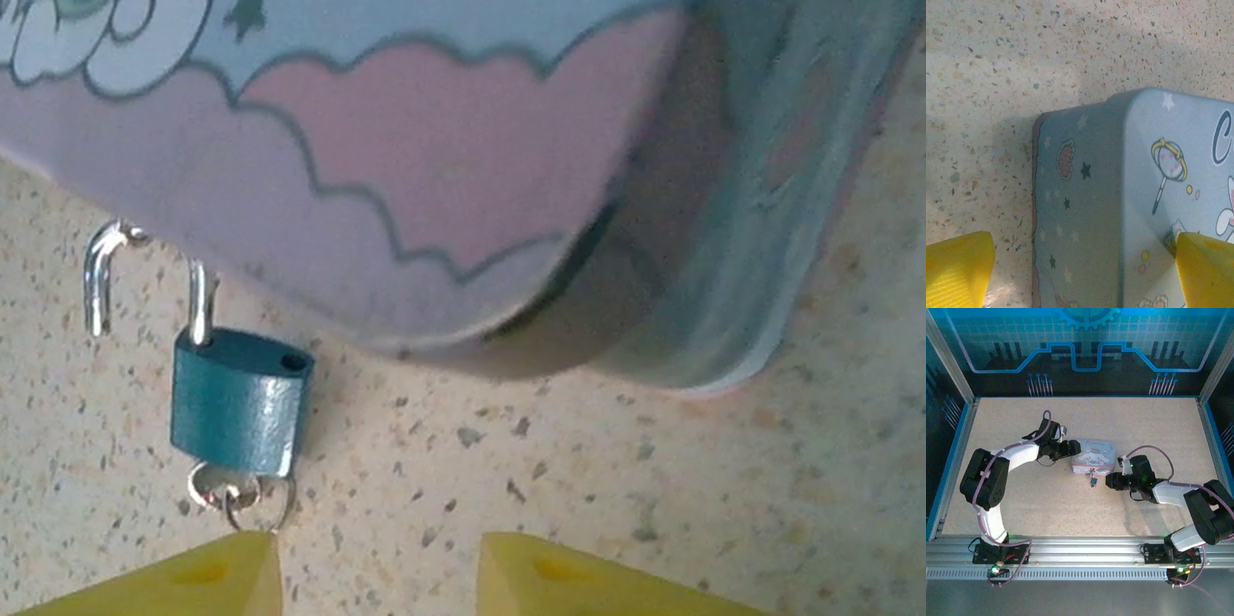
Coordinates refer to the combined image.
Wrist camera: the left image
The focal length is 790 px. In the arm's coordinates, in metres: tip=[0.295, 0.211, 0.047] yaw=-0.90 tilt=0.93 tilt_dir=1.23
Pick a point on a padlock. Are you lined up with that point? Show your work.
Padlock: at (241, 402)
Where the gripper would land if lowered vertically: (517, 554)
Offset right in the picture ≈ -0.041 m
Offset up in the picture ≈ 0.025 m
Picture right, in the arm's axes = (cos(yaw), sin(yaw)) = (cos(-0.90), sin(-0.90)) = (0.622, -0.783)
Picture up, in the arm's axes = (-sin(yaw), cos(yaw)) = (0.783, 0.622)
Move = offset right × picture right + offset up × picture up = -0.041 × (0.622, -0.783) + 0.025 × (0.783, 0.622) = (-0.006, 0.048) m
Target = tip + move = (0.295, 0.211) + (-0.006, 0.048) = (0.289, 0.259) m
Length of the move = √((-0.006)² + 0.048²) = 0.048 m
Lined up (within 0.02 m)? 0.048 ≥ 0.02, so no
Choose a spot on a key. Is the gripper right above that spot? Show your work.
Key: at (241, 492)
Where the gripper would land if lowered vertically: (517, 554)
Offset right in the picture ≈ -0.058 m
Offset up in the picture ≈ 0.010 m
Picture right, in the arm's axes = (cos(yaw), sin(yaw)) = (cos(-0.90), sin(-0.90)) = (0.622, -0.783)
Picture up, in the arm's axes = (-sin(yaw), cos(yaw)) = (0.783, 0.622)
Move = offset right × picture right + offset up × picture up = -0.058 × (0.622, -0.783) + 0.010 × (0.783, 0.622) = (-0.028, 0.052) m
Target = tip + move = (0.295, 0.211) + (-0.028, 0.052) = (0.267, 0.263) m
Length of the move = √((-0.028)² + 0.052²) = 0.059 m
Lined up (within 0.02 m)? 0.059 ≥ 0.02, so no
